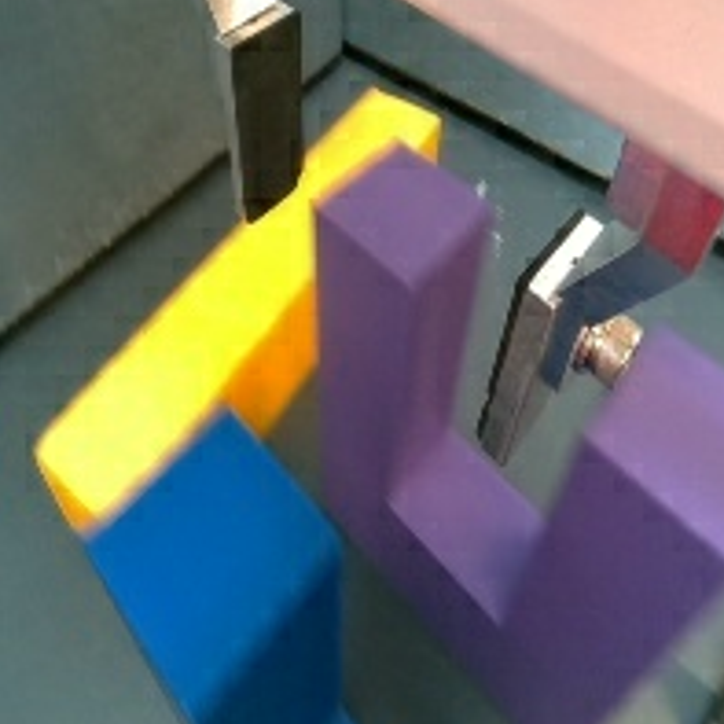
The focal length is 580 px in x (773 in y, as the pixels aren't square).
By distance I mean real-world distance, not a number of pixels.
line length point <20, 600> to point <475, 376>: 18 centimetres.
depth at point <104, 27>: 27 centimetres.
farther of point <200, 509> and point <373, 549>: Point <373, 549>.
sensor-to-point <20, 600> distance: 19 centimetres.
d_depth(point <475, 376>, point <424, 398>): 9 centimetres.
